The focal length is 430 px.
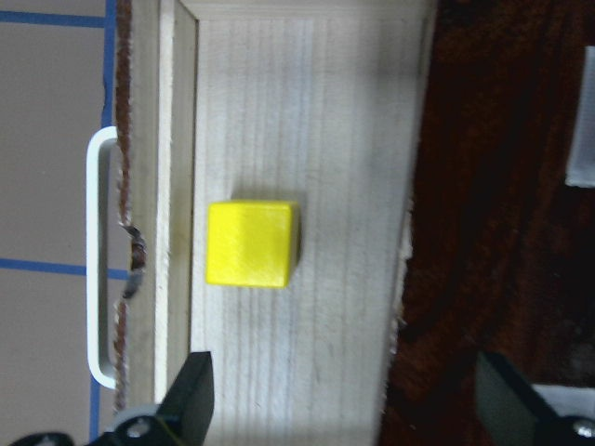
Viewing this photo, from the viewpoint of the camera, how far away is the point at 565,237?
7.79 inches

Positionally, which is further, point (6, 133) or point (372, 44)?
point (6, 133)

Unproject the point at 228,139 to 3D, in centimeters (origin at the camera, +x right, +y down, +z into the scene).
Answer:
(-4.8, -5.7, 28.7)

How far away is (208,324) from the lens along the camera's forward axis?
0.30m

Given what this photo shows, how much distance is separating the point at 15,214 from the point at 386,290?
0.37m

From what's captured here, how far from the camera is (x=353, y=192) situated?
0.28m

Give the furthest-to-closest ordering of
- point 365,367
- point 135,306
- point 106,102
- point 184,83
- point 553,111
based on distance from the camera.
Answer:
point 106,102 → point 365,367 → point 184,83 → point 135,306 → point 553,111

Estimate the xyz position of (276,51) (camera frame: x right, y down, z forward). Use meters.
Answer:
(-0.015, -0.112, 0.279)

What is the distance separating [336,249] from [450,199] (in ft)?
0.34

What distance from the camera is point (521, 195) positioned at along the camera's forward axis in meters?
0.20

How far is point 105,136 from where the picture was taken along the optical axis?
25.8 centimetres

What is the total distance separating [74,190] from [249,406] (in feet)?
0.89

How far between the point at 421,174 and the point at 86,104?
35.0cm

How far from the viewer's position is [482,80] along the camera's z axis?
19.2 cm

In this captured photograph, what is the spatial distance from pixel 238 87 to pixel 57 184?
246 mm

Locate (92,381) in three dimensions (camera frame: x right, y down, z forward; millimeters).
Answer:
(-211, 160, 438)

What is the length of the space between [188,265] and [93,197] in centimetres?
7.3

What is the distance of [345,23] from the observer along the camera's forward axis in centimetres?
27.5

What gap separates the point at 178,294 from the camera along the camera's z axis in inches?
11.08

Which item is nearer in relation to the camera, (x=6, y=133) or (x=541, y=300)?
(x=541, y=300)

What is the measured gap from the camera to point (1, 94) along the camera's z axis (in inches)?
16.35

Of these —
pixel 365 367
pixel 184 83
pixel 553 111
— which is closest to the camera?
pixel 553 111

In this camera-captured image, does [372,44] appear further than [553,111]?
Yes
